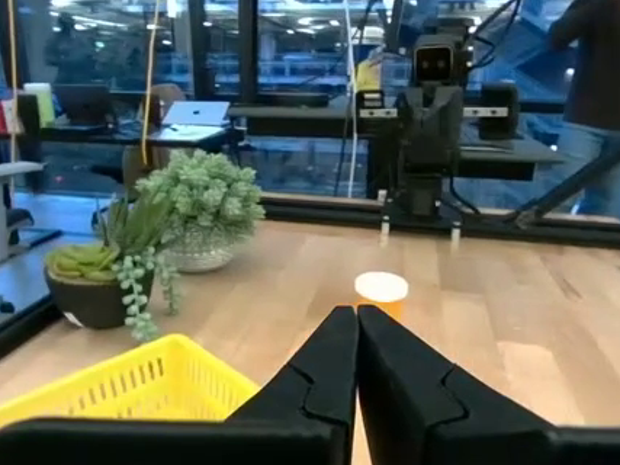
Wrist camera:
The estimated depth of point (34, 105) from the camera is 2.14m.
Along the camera's viewing axis, point (279, 276) is 0.58m out.
Seen from the camera, point (182, 18) lies at a depth of 3.14m.
The real-world distance between point (34, 105) and point (182, 18) is approximately 1.38m.
In this image, the depth of point (395, 102) is roughly 0.58m.
From the lens, point (548, 310) is about 0.51m away.
